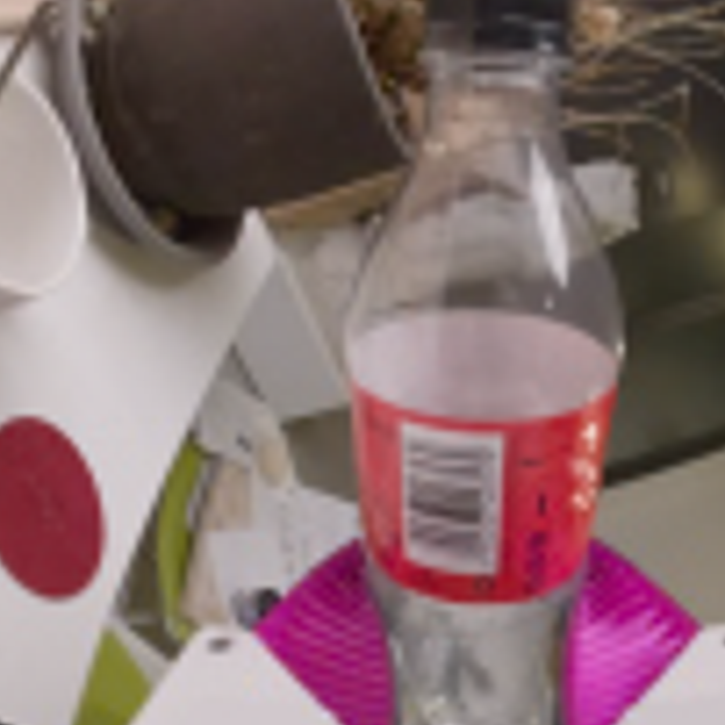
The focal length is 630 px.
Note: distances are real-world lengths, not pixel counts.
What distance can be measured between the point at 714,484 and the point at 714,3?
111.91 inches

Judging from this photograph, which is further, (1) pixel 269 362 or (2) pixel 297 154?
(1) pixel 269 362

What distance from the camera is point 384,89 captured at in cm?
42.1

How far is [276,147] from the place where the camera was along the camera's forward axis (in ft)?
1.24

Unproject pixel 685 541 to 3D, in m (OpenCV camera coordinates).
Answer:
(1.855, 1.118, 3.264)

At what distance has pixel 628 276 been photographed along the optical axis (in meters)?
2.95

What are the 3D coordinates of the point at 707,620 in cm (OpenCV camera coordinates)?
(178.1, 147.1, 282.6)

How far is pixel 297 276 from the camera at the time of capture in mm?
2207

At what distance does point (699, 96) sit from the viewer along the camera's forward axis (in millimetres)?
2303

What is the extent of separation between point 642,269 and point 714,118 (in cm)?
86.5

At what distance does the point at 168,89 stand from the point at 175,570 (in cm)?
66.4

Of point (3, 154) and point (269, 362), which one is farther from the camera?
point (269, 362)

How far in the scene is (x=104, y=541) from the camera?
315 millimetres

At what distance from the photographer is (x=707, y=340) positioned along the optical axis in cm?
313.2

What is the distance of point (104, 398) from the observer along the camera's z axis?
361mm

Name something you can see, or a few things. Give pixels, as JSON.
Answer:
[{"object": "clear cap", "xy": [506, 10]}]

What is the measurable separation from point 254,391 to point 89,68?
6.492 feet

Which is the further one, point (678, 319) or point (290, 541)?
point (678, 319)
